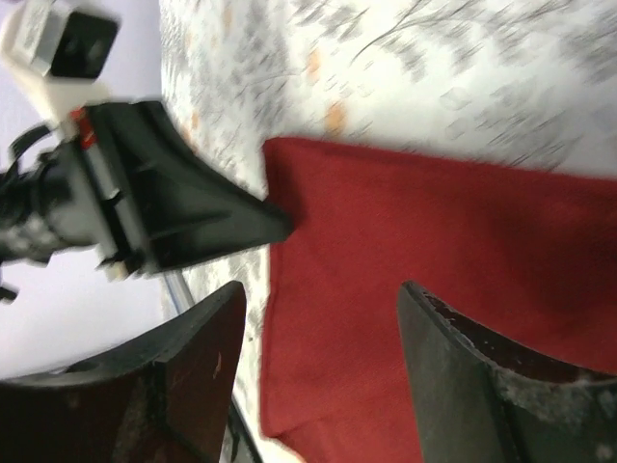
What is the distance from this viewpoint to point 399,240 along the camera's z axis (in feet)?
0.624

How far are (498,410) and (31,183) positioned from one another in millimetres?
278

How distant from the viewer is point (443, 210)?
0.164 metres

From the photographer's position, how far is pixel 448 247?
166 mm

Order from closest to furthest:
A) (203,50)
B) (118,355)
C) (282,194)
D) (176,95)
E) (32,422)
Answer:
1. (32,422)
2. (118,355)
3. (282,194)
4. (203,50)
5. (176,95)

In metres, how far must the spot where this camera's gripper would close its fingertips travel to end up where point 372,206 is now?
0.065

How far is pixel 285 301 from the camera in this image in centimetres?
29.3

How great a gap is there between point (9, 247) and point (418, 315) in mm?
269

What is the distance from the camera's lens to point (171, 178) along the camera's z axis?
238 millimetres

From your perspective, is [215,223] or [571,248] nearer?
[571,248]

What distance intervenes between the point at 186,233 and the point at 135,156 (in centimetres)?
5.1

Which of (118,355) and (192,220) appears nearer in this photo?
(118,355)

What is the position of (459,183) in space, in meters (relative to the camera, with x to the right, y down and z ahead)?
(0.057, -0.018, 0.156)

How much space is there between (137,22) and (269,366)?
1.585 feet

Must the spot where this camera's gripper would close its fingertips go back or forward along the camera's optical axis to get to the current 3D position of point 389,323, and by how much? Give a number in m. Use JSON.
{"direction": "forward", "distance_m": 0.058}

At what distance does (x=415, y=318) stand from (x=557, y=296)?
5.0 cm

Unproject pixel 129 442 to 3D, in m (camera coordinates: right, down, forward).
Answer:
(-0.027, 0.032, 0.063)

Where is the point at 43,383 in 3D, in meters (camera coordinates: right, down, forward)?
(-0.029, 0.017, 0.047)

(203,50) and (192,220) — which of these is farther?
(203,50)

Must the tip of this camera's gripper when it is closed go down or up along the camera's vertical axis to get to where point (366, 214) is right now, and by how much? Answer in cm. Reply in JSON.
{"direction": "up", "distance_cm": 2.8}

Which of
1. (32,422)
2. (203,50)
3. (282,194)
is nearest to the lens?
(32,422)

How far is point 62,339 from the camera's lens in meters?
0.810

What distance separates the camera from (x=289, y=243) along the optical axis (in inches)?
10.84

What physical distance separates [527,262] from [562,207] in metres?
0.021

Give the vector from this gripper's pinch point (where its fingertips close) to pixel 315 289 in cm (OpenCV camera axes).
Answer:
(0.0, 1.6, 11.2)

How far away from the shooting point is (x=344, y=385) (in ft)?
0.800

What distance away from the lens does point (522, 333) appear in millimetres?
141
